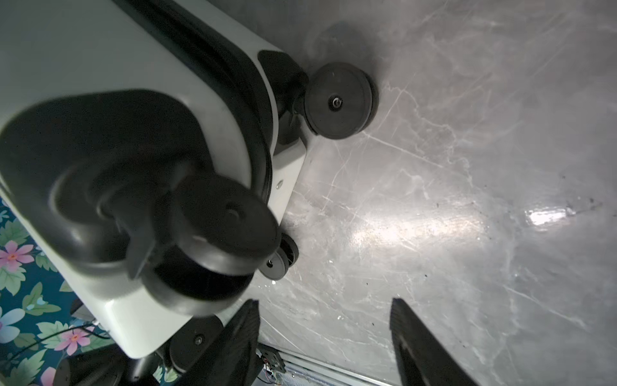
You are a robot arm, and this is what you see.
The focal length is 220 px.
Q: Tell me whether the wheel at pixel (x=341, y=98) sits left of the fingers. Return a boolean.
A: false
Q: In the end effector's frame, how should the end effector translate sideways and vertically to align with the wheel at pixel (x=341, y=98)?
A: right: 2.0 cm, up: 6.8 cm
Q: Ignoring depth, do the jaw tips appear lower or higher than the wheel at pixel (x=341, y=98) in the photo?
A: lower
